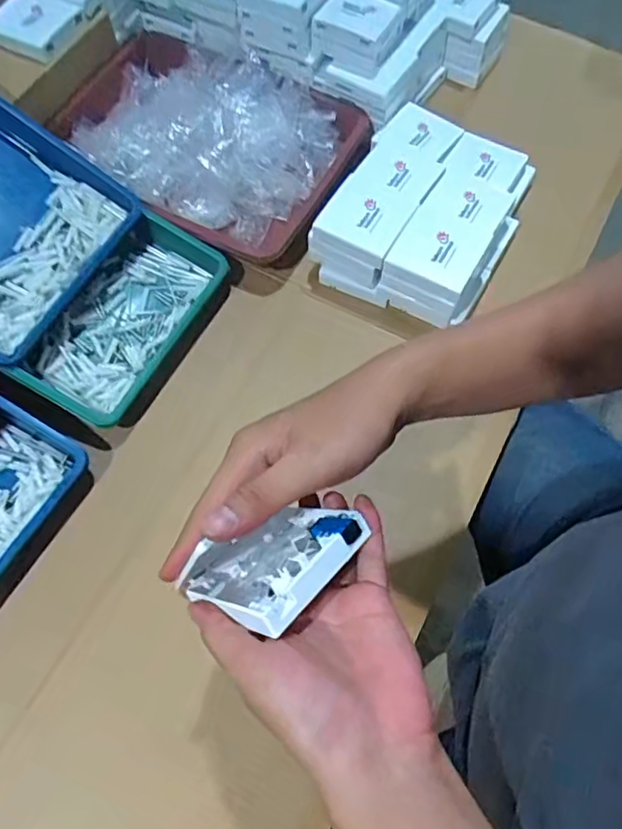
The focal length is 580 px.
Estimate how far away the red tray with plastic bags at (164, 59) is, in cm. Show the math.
Edges: (100, 67), (326, 203)
Actual size ≈ 32.5 cm
Apparent size = √((326 - 100)² + (203 - 67)²) = 264 px
Depth = focal length · actual size / apparent size = 580 · 32.5 / 264 = 71.4 cm
